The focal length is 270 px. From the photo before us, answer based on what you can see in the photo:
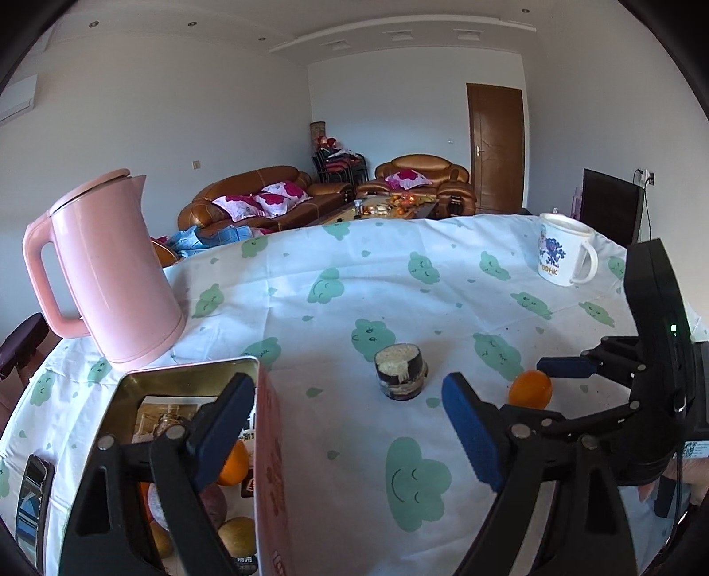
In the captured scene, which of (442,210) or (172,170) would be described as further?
(442,210)

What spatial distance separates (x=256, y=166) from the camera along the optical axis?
3032 millimetres

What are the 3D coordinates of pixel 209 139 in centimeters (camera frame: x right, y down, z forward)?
(-151.0, -180.2, 230.6)

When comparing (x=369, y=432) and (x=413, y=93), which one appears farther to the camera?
(x=413, y=93)

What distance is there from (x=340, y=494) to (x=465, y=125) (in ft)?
14.688

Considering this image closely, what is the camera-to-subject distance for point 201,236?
4.180ft

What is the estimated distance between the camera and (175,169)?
2033mm

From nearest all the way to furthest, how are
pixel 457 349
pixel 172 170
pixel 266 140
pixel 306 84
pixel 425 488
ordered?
1. pixel 425 488
2. pixel 457 349
3. pixel 172 170
4. pixel 266 140
5. pixel 306 84

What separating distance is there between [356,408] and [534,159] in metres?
4.378

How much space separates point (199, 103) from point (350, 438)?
3.314 metres

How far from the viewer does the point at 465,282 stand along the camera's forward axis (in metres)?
0.358

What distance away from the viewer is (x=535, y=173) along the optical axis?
291.1cm

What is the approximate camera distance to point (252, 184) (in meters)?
2.690

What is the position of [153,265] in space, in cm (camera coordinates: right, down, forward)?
(-24.0, -4.6, 27.2)

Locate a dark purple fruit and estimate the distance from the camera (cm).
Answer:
(217, 503), 12.3 cm

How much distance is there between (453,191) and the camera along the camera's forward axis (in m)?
2.932

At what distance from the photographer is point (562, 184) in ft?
7.091

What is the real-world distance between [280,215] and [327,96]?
2.879m
